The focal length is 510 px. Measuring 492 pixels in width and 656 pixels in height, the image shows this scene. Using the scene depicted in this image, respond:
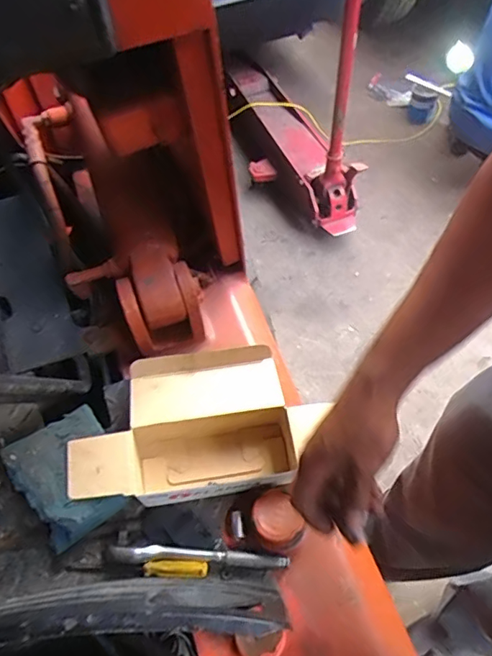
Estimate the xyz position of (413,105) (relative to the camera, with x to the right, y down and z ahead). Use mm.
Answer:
(666, -887, 2041)

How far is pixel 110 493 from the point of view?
53.5cm

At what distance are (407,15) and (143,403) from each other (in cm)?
237.9

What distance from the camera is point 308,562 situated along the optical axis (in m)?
0.555

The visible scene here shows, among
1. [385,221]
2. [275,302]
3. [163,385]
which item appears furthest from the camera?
[385,221]

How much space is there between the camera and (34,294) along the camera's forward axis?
704 millimetres

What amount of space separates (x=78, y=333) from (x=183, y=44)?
0.429 meters

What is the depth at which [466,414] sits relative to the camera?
59.9 cm

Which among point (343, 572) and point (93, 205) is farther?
point (93, 205)

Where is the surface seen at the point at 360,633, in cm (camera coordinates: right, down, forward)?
(11.6, 31.2, 52.2)

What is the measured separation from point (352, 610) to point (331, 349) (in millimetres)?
1003

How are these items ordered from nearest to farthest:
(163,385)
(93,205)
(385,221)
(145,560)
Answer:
1. (145,560)
2. (163,385)
3. (93,205)
4. (385,221)

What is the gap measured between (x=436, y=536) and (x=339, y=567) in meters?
0.260

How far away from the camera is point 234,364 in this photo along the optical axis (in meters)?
0.622

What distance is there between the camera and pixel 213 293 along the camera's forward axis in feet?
2.336

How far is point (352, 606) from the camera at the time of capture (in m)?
0.535

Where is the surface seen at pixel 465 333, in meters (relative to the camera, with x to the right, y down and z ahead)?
(0.187, 0.005, 0.438)

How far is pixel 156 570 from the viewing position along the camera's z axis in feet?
1.797

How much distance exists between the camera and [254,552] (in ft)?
1.829

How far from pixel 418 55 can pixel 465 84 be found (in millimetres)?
983

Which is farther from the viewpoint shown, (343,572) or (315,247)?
(315,247)

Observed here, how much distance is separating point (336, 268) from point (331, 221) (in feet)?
0.506
